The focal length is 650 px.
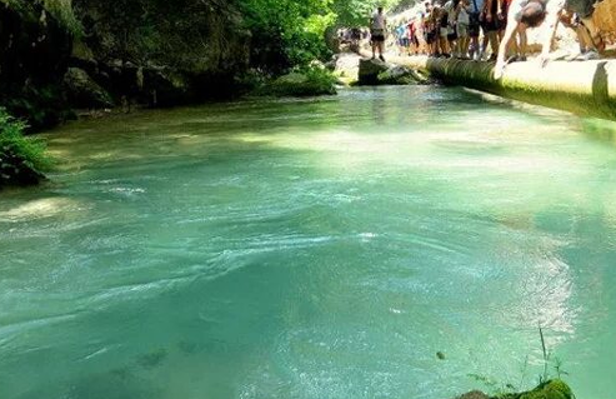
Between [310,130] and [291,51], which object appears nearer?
[310,130]

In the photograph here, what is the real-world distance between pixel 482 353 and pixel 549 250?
1494mm

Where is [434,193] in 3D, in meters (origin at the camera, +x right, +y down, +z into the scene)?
(1.07, -0.06, 5.63)

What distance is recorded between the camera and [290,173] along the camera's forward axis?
671cm

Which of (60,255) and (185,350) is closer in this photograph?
(185,350)

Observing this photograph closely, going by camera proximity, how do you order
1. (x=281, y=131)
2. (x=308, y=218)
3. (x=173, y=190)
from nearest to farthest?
(x=308, y=218)
(x=173, y=190)
(x=281, y=131)

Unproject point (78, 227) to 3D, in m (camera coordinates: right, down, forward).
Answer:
(-1.77, 0.21, 4.91)

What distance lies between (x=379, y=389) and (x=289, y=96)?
47.8ft

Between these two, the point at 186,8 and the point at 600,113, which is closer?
the point at 600,113

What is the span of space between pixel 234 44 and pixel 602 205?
12100 mm

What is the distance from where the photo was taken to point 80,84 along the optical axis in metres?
13.4

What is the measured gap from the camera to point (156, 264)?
4060 millimetres

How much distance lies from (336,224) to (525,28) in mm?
7796

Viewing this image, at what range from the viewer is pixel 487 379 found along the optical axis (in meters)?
2.59

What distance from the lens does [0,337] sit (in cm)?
308

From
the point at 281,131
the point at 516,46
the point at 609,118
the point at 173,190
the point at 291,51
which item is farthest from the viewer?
the point at 291,51

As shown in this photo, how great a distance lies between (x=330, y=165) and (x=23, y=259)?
371 cm

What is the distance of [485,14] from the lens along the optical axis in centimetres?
1335

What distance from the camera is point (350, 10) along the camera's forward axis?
114 ft

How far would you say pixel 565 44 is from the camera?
2218 cm

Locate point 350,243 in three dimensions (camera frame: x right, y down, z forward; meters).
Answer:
(0.28, 0.29, 4.40)

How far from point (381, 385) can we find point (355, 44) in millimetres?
41371

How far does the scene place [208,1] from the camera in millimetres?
15293
